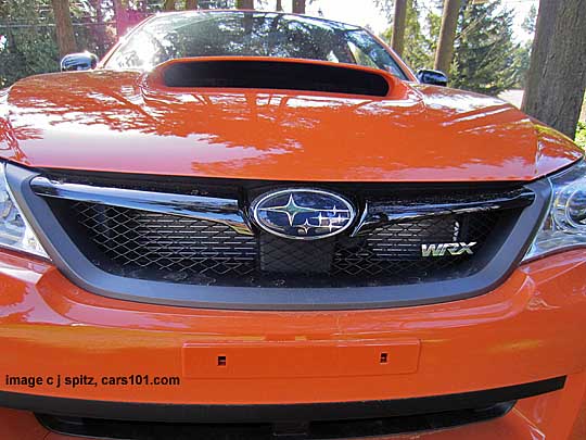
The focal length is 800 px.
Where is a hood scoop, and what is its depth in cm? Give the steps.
Position in the image: (274, 75)
Edge pixels: (152, 73), (397, 82)
Apparent size = √((397 - 152)² + (82 - 73)²) = 245 px
Physical size ≈ 49.8 cm
Distance = focal length × physical size / apparent size = 800 × 49.8 / 245 = 162.6 cm
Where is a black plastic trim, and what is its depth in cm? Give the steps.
Position in the image: (271, 296)
Edge pixels: (54, 261), (506, 278)
Apparent size = √((506 - 54)² + (278 - 261)²) = 452 px
Physical size ≈ 63.2 cm
Distance = focal length × physical size / apparent size = 800 × 63.2 / 452 = 111.9 cm
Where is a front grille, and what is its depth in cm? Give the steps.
Position in the image: (272, 253)
Edge pixels: (74, 240), (484, 253)
Apparent size = √((484 - 74)² + (253 - 240)²) = 410 px
Physical size ≈ 59.9 cm
Distance = focal length × physical size / apparent size = 800 × 59.9 / 410 = 116.9 cm
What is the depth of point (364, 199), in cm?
115.3
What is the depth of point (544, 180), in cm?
120.8
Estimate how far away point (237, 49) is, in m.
2.04
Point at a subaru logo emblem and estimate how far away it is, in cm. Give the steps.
Position in the image: (303, 213)
Edge pixels: (252, 212), (355, 215)
Apparent size = √((355 - 252)² + (215 - 212)²) = 103 px
Physical size ≈ 14.6 cm
Distance = focal length × physical size / apparent size = 800 × 14.6 / 103 = 113.4 cm
